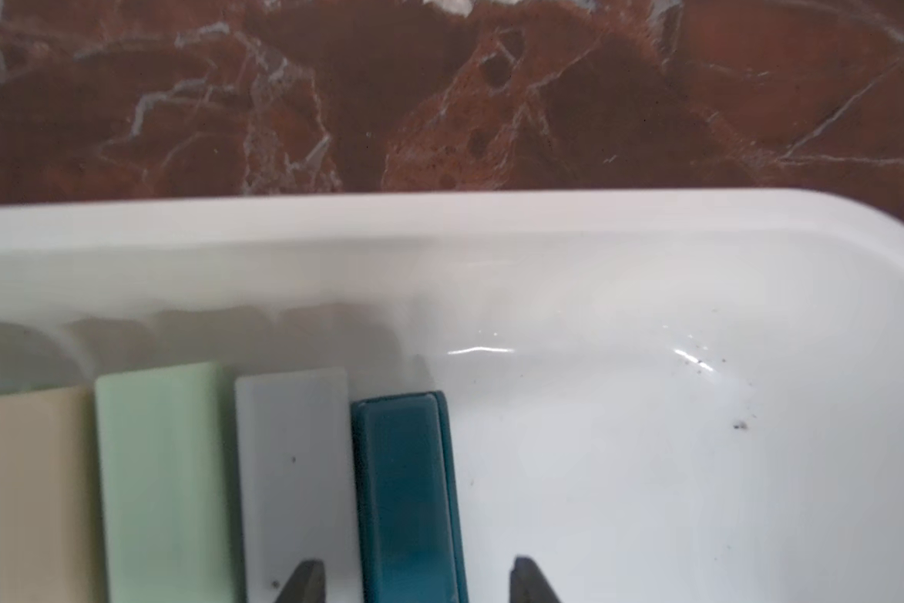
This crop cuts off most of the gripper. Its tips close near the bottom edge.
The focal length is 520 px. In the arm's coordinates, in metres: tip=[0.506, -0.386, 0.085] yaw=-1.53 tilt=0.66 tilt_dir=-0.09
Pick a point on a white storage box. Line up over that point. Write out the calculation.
White storage box: pixel (754, 441)
Going straight down, the gripper lands at: (403, 542)
Offset right in the image ≈ 0.113 m
Offset up in the image ≈ 0.018 m
Image right, in the arm's axes = (cos(yaw), sin(yaw)) = (cos(-1.53), sin(-1.53)) = (0.041, -0.999)
Image up, in the arm's axes = (-sin(yaw), cos(yaw)) = (0.999, 0.041)
Move = offset right × image right + offset up × image up = 0.113 × (0.041, -0.999) + 0.018 × (0.999, 0.041) = (0.023, -0.112) m
Goal = tip + move = (0.506, -0.386) + (0.023, -0.112) = (0.529, -0.498) m
Distance to move = √(0.023² + (-0.112)²) = 0.114 m
Lined up before the move (within 0.02 m)? 0.114 ≥ 0.02, so no
